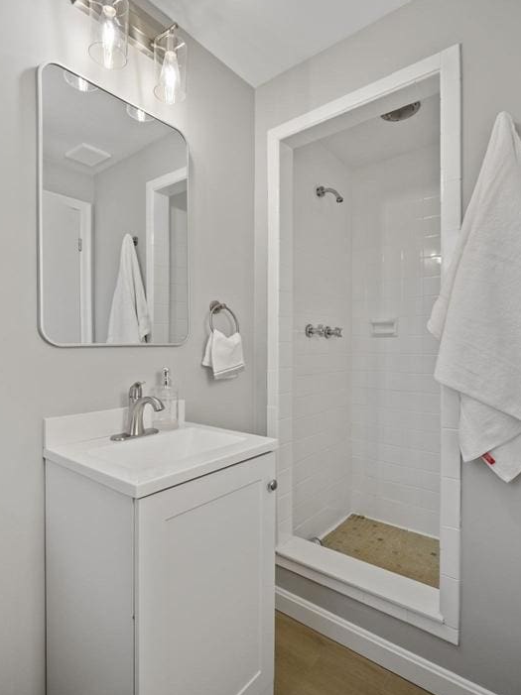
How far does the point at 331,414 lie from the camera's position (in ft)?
8.69

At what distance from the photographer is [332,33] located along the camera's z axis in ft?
5.44

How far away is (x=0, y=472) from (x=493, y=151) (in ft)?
5.78

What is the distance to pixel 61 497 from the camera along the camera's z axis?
113 centimetres

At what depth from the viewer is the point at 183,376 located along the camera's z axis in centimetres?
166

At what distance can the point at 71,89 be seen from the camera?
126cm

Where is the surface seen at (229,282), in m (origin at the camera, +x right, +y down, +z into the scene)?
(-0.15, -0.31, 1.88)

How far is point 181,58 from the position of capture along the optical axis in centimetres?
147

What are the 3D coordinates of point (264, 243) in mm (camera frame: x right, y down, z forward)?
(20, -521, 1982)

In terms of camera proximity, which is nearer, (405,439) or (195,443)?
(195,443)

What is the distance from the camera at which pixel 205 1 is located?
4.92ft

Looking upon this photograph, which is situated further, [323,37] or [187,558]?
[323,37]

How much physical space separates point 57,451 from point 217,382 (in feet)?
2.59

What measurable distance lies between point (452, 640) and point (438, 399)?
4.55 ft

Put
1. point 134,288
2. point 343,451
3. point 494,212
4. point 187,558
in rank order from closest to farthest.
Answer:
1. point 187,558
2. point 494,212
3. point 134,288
4. point 343,451

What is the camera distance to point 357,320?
2.85m

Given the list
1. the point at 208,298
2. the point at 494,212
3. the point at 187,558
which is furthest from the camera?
the point at 208,298

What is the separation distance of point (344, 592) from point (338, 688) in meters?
0.31

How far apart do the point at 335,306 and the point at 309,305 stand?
0.34 metres

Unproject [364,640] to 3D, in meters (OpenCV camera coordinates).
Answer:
(0.41, 1.16, 1.60)

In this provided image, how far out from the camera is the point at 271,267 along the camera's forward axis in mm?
1947

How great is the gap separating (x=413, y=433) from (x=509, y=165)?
179 centimetres
